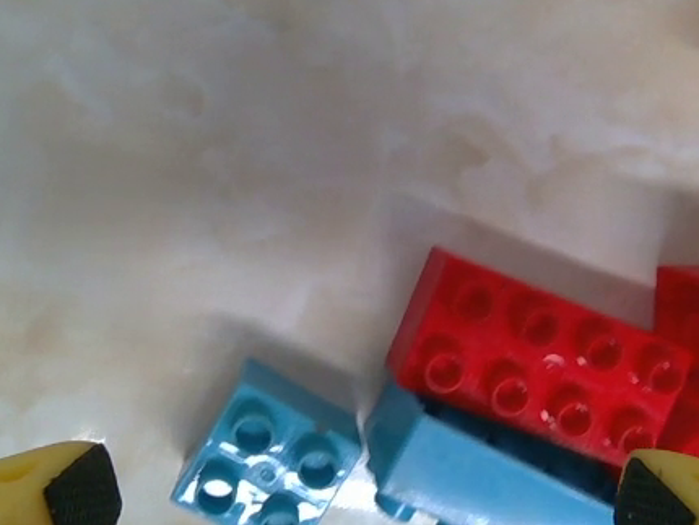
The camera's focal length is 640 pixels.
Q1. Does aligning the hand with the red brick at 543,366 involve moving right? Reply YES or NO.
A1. YES

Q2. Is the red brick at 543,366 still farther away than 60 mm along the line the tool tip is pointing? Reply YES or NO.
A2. NO

